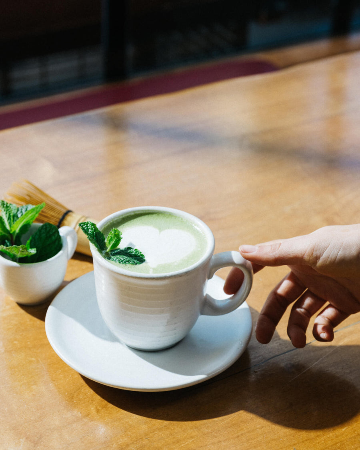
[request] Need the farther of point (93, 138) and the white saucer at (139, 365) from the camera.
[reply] Comparing the white saucer at (139, 365) and point (93, 138), the more distant object is point (93, 138).
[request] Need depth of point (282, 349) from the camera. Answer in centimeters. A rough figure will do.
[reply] From the viewpoint of this photo, point (282, 349) is 62 cm away.
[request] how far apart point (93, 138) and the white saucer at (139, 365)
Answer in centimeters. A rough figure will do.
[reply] The actual distance between point (93, 138) and the white saucer at (139, 365) is close to 40 cm.
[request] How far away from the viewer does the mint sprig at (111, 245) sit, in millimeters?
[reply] Measured from the camera, the mint sprig at (111, 245) is 563 mm away.
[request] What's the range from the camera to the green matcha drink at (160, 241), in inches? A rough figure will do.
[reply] Looking through the camera, the green matcha drink at (160, 241) is about 23 in away.
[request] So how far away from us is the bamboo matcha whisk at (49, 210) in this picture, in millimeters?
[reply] Measured from the camera, the bamboo matcha whisk at (49, 210) is 705 mm away.
